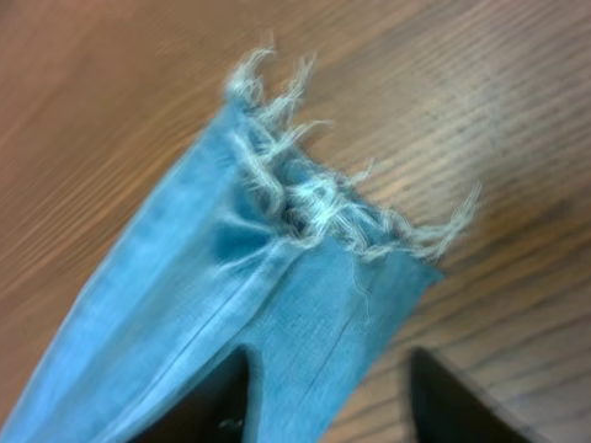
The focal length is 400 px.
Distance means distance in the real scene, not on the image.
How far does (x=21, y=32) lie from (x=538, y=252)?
308mm

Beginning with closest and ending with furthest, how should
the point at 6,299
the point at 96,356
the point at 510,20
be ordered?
the point at 510,20 → the point at 96,356 → the point at 6,299

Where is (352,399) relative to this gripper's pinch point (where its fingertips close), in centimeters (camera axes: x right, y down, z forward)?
(1.8, 4.6, 8.4)

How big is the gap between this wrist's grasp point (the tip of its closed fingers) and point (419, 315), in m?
0.079

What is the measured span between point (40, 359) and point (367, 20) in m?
0.290

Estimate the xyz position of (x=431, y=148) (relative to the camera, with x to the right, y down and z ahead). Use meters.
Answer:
(0.054, -0.029, 0.153)

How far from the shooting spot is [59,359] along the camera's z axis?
26.7cm

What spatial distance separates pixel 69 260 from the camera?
255mm

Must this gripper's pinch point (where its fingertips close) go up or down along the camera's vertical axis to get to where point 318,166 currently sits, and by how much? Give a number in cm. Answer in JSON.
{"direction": "up", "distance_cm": 5.9}

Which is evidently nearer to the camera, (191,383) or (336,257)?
(336,257)

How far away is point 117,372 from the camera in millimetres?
244

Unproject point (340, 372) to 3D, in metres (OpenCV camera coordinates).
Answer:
(0.020, 0.068, 0.179)

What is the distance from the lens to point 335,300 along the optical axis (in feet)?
0.580

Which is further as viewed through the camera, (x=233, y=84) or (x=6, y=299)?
(x=6, y=299)

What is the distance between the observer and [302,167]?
0.179 meters

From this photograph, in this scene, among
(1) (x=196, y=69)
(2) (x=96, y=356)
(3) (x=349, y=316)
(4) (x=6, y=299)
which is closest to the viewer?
(3) (x=349, y=316)

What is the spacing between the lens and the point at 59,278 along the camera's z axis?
0.261 m

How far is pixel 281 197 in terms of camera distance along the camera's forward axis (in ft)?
0.602

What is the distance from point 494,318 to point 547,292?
21 millimetres

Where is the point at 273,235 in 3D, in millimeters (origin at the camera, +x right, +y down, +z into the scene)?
(-10, 7, 187)

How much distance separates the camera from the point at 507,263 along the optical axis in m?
0.144

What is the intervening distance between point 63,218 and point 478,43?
0.806 feet

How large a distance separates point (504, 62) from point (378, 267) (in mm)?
92

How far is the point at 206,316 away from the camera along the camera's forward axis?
211 mm

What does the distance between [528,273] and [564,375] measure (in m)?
0.040

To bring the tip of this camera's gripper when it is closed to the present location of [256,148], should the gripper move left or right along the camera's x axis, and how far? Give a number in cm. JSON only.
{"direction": "left", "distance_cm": 2.5}
